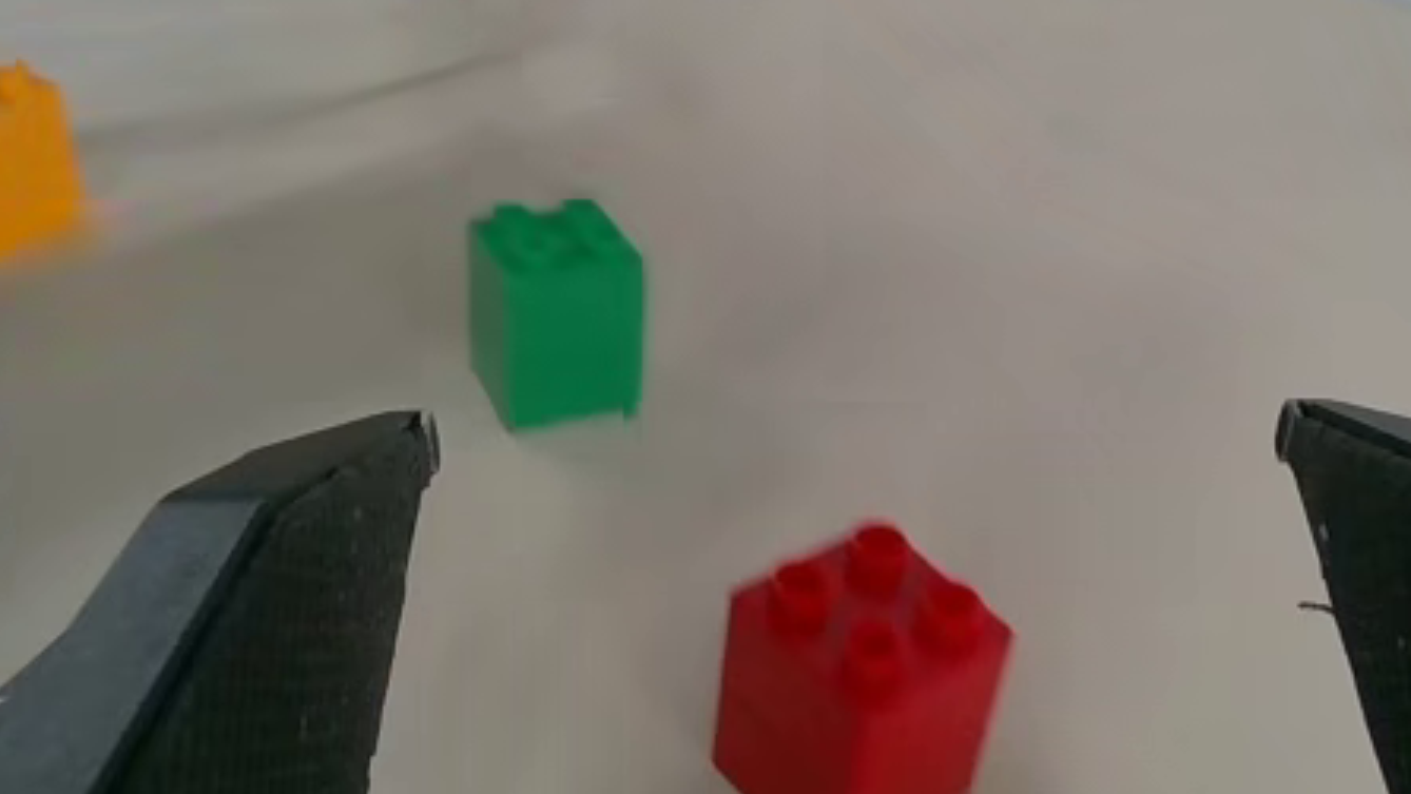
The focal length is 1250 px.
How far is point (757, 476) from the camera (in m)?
0.28
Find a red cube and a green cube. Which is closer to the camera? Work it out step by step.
Red cube: at (858, 694), depth: about 17.3 cm
Green cube: at (561, 311), depth: about 26.8 cm
Compare the depths: 17.3 < 26.8
Answer: red cube
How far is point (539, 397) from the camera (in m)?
0.28
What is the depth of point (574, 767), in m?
0.20
